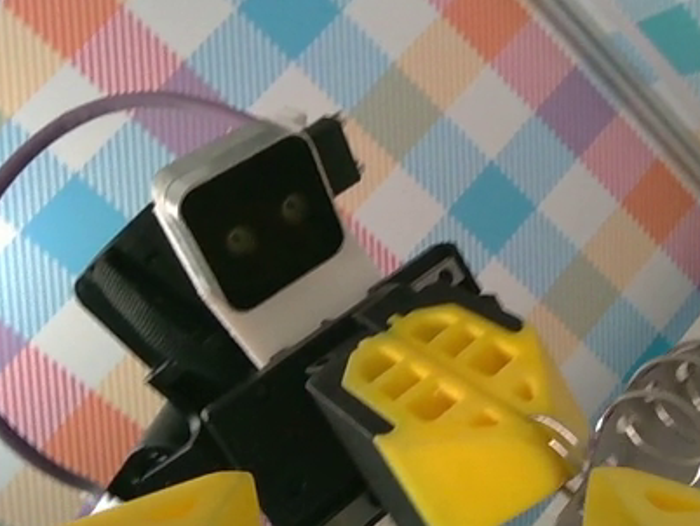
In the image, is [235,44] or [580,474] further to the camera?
[235,44]

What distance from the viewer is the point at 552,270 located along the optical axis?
895 millimetres

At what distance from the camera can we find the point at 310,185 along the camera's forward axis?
0.643 feet

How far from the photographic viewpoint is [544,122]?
2.865 ft

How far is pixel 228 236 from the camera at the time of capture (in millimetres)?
187

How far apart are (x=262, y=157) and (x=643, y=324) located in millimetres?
868

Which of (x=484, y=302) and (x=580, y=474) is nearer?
(x=580, y=474)

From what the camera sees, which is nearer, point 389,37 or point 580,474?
point 580,474

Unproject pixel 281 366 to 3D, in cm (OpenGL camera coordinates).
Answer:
(-2.0, -3.0, -20.2)

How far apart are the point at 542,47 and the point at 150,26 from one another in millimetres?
480

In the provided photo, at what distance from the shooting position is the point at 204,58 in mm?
795

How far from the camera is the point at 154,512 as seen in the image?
0.081m

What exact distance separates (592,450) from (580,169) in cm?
80.0

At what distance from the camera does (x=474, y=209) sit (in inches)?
34.15

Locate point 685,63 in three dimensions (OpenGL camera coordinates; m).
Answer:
(0.397, 0.236, -0.772)

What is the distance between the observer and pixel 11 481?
0.802 meters

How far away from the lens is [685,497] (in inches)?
3.04

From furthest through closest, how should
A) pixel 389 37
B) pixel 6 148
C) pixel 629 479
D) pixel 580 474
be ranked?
pixel 389 37 → pixel 6 148 → pixel 580 474 → pixel 629 479

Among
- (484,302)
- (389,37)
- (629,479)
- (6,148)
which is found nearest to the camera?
(629,479)

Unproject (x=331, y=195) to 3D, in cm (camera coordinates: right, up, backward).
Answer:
(-0.5, 2.0, -20.1)

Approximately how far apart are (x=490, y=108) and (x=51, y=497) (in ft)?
2.284

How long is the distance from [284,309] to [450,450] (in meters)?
0.075

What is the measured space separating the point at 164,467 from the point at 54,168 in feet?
1.867
